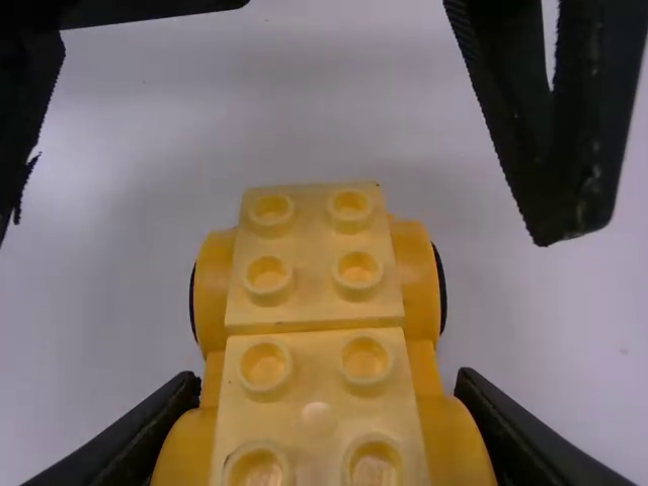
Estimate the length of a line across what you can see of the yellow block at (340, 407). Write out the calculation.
Real size ≈ 3.1 cm
Edges: (219, 407), (415, 407)
Apparent size = 415 − 219 = 196 px
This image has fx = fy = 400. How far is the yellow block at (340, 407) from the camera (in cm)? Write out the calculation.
Depth = focal length × real size ÷ apparent size = 400 × 3.1 ÷ 196 = 6.3 cm
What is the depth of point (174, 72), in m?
0.225
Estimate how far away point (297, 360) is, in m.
0.066
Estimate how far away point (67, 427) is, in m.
0.101
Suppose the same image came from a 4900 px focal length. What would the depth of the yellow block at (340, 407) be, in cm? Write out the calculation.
Depth = focal length × real size ÷ apparent size = 4900 × 3.1 ÷ 196 = 77.5 cm
